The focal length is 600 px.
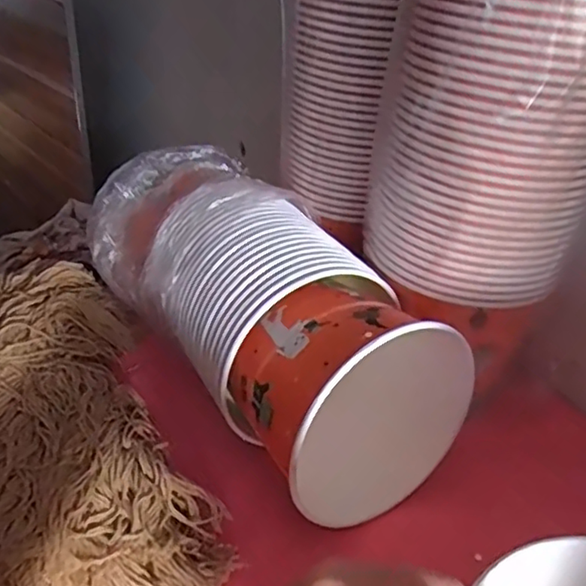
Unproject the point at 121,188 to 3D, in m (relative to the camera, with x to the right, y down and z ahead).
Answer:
(-0.177, -0.108, 0.622)

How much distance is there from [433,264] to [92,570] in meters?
0.32

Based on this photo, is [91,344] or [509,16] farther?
[91,344]

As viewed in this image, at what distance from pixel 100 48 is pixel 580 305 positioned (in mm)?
1136

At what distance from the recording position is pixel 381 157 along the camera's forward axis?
1.674 feet

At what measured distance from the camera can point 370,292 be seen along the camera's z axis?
18.26 inches

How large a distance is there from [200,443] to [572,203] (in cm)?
38.1

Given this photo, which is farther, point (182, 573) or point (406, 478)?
point (406, 478)

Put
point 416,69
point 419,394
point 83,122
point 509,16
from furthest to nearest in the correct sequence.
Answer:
point 83,122
point 419,394
point 416,69
point 509,16

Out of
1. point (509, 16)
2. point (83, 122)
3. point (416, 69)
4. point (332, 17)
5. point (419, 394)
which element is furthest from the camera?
point (83, 122)

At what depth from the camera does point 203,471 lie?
0.56m

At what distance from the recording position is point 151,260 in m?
0.55

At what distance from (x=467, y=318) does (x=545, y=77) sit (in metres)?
0.19

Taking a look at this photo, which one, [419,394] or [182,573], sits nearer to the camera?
[182,573]

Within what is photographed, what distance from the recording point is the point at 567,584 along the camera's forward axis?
0.29m

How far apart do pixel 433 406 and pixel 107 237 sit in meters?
0.36

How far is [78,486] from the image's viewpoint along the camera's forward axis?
0.41 m

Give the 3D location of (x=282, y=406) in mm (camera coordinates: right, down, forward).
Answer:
(-7, 75, 398)

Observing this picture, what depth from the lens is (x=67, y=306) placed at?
0.58 metres

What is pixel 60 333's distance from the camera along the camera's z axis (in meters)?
0.54

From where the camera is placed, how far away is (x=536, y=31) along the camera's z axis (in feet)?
1.20

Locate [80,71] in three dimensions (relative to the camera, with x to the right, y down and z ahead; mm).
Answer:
(-474, -494, 1347)

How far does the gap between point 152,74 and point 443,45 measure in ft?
3.21
